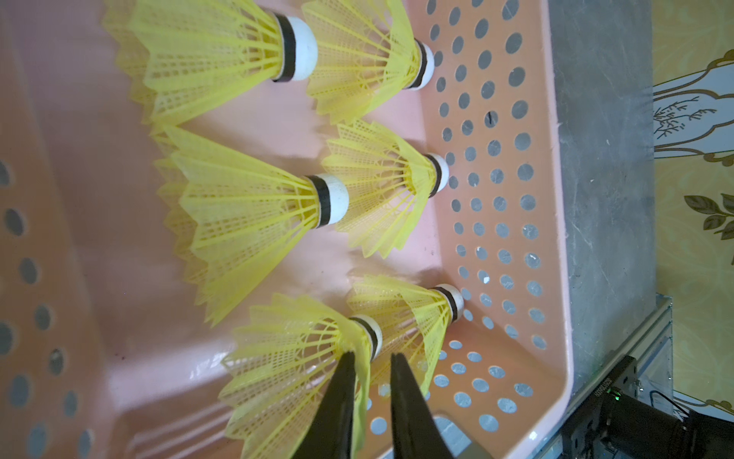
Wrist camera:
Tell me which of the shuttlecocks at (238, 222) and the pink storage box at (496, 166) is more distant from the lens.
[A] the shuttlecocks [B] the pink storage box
[B] the pink storage box
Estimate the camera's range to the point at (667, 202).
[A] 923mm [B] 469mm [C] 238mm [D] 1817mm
[B] 469mm
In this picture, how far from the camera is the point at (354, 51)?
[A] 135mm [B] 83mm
[A] 135mm
